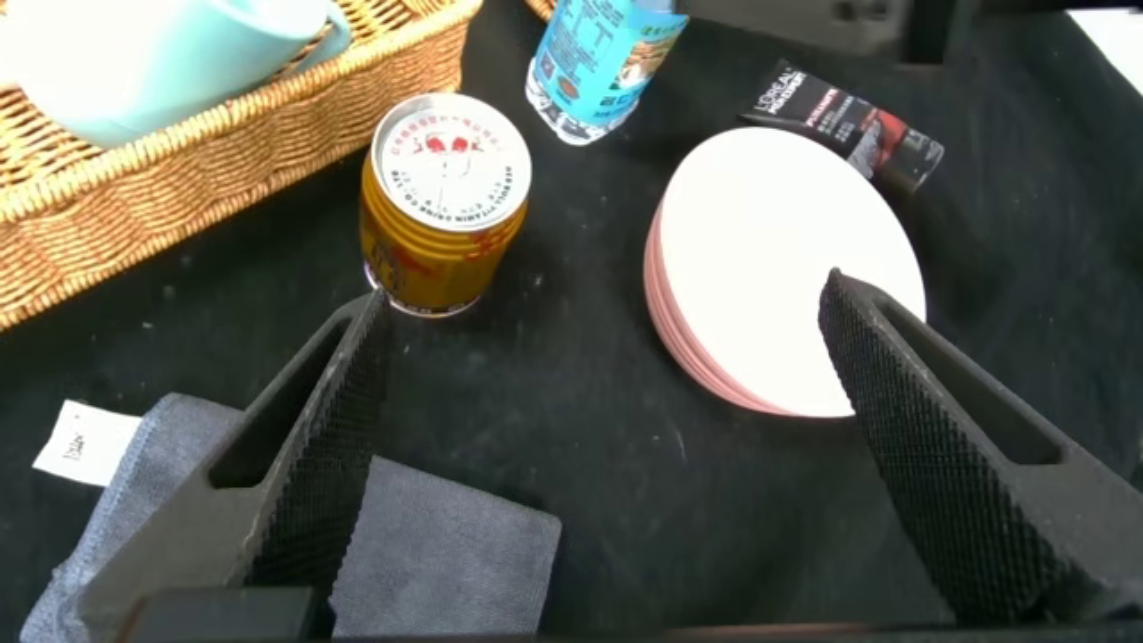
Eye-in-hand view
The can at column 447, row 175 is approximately 6cm in width.
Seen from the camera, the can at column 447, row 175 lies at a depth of 21cm.
